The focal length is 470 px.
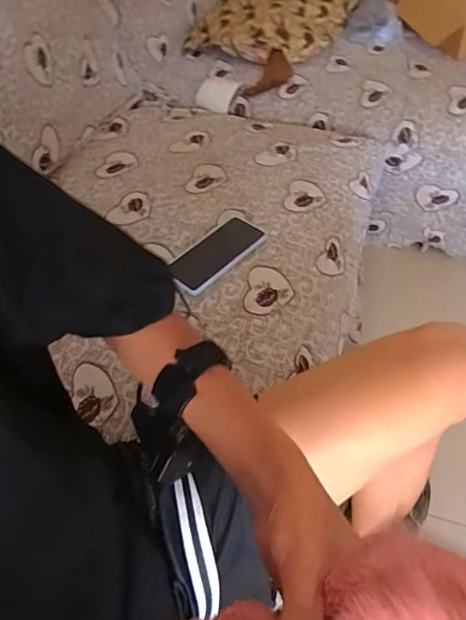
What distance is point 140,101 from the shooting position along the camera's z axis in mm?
1121

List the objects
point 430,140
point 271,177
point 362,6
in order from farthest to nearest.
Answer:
point 362,6
point 430,140
point 271,177

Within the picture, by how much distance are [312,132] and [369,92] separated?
0.562ft

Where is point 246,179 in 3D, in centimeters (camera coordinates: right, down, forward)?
(2.5, -24.3, 87.4)

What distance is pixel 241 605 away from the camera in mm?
247

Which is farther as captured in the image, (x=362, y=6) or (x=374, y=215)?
(x=362, y=6)

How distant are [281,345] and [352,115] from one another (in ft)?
2.220

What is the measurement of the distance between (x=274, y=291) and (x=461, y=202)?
64.8 centimetres

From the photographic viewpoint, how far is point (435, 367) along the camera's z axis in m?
0.433

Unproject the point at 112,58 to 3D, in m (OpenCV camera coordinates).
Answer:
(-0.269, -0.561, 1.038)

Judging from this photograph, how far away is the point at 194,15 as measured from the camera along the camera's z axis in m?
1.318

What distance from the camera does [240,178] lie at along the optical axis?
0.881 metres

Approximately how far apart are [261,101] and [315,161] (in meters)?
0.317

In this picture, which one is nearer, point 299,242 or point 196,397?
point 196,397

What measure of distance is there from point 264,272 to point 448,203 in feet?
2.051

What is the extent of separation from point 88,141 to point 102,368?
1.945 feet

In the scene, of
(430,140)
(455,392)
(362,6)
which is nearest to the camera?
(455,392)

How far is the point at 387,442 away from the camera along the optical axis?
43.8cm

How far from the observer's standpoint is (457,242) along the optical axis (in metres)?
1.181

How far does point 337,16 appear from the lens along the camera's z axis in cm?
126.6

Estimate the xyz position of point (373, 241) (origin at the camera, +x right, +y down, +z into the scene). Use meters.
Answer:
(0.385, -0.187, 1.286)

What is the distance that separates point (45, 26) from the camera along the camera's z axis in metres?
0.897
